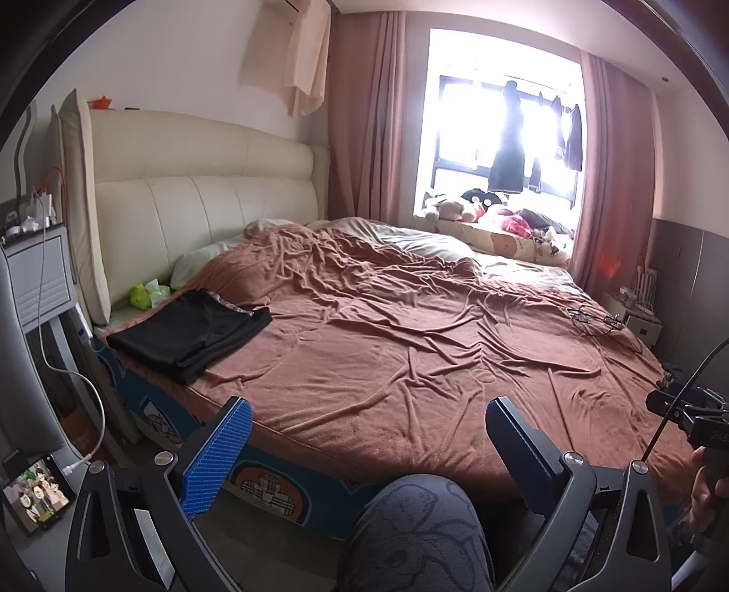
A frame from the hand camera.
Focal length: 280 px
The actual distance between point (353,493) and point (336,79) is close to 85 inches.
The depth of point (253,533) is 21 inches.
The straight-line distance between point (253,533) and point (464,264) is 46 inches.
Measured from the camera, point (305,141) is 65 inches away.
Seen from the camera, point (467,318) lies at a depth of 30 inches.
